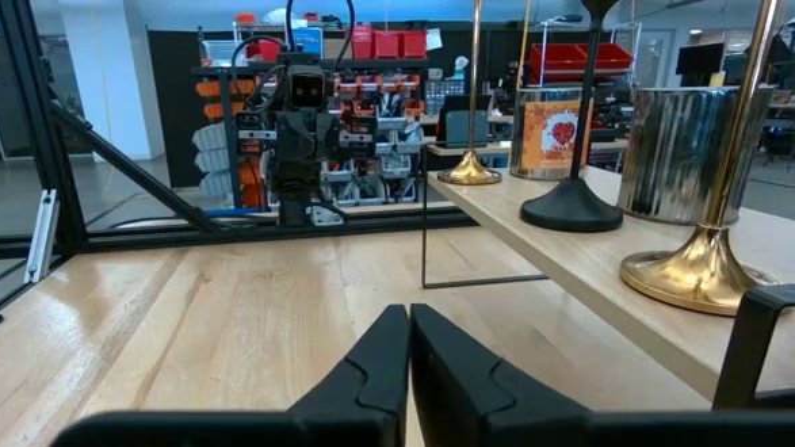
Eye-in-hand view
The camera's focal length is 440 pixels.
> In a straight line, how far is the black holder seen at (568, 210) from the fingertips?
23.3cm
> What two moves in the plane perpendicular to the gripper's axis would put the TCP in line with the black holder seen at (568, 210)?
Right: 12.7cm, then down: 2.6cm
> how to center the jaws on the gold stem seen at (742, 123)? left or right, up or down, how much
Right: 15.5cm, then up: 4.0cm
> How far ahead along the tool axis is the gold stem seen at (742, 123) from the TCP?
10.3cm
